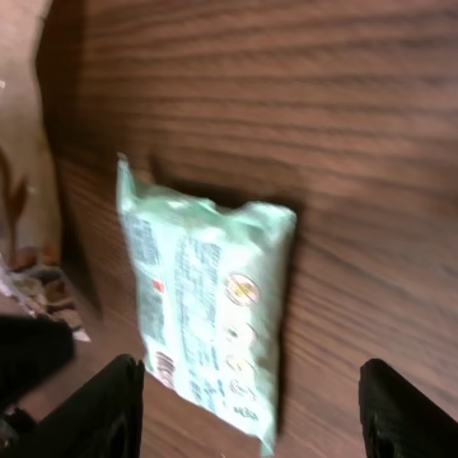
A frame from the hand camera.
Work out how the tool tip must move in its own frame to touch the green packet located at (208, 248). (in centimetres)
Left: 1.9 centimeters / up: 0.3 centimeters / forward: 5.8 centimeters.

